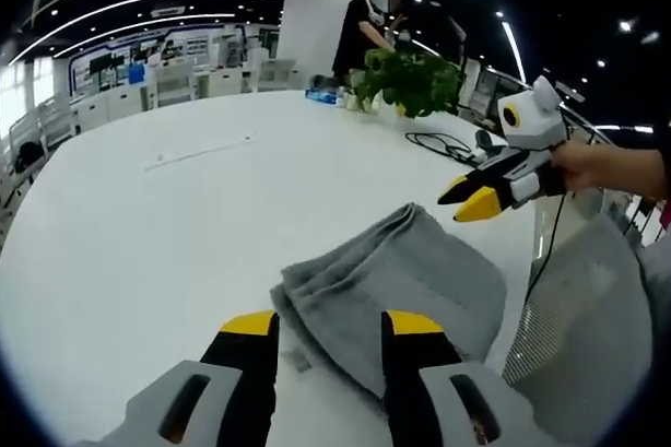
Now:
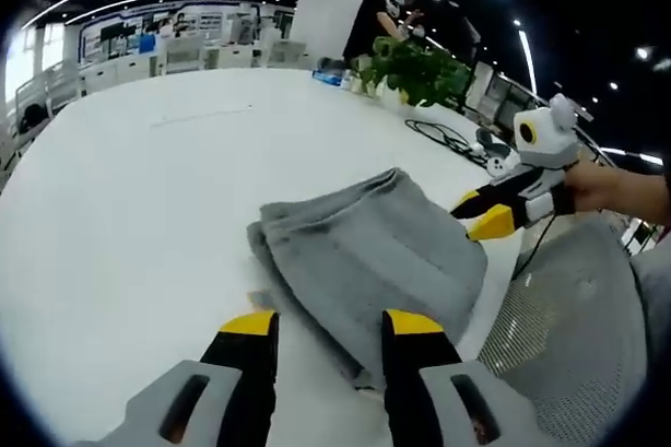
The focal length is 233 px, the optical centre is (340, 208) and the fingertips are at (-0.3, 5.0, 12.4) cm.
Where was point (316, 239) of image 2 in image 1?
[342, 297]
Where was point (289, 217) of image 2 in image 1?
[314, 279]
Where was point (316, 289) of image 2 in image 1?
[348, 348]
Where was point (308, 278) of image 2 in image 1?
[342, 340]
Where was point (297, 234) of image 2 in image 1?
[325, 296]
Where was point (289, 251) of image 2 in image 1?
[319, 317]
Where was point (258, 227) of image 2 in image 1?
[282, 291]
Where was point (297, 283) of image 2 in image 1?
[331, 348]
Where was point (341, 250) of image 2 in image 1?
[365, 302]
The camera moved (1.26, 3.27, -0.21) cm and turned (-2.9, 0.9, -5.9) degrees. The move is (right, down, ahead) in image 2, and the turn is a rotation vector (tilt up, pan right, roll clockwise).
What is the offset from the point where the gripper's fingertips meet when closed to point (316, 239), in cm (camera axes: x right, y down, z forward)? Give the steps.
Match in image 1: (342, 297)
Lens distortion: small
Without the rotation = (342, 297) rotated by (2.9, -0.9, 5.9) degrees = (330, 283)
Shift in y = 283 - 239 = 44 px
Pixels from centre = 283 - 208 = 75 px
Depth = (focal length · move down - pixels from centre · move ahead) / shift = (233 · 3.27 - 75 · (-0.21)) / 44 = (761.91 - (-15.75)) / 44 = 777.66 / 44 = 17.7 cm
Right of the camera = (x - centre x) · depth / focal length = (316 - 340) · 17.7 / 233 = -1.8 cm
Down from the camera = (y - centre y) · depth / focal length = (239 - 208) · 17.7 / 233 = 2.4 cm
Offset = (right, down, depth) - fingertips = (-1.8, 2.4, 17.7) - (-0.3, 5.0, 12.4) = (-1.5, -2.6, 5.3) cm
Between the fingers? no
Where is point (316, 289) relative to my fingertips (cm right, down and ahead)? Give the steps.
Match in image 1: (348, 348)
Lens distortion: too large to triangulate
Depth ≈ 14.3 cm
Right of the camera ≈ -1.5 cm
Down from the camera ≈ 5.2 cm
Offset = (right, down, depth) - fingertips = (-1.5, 5.2, 14.3) - (-0.3, 5.0, 12.4) = (-1.2, 0.2, 1.9) cm
Between the fingers? no
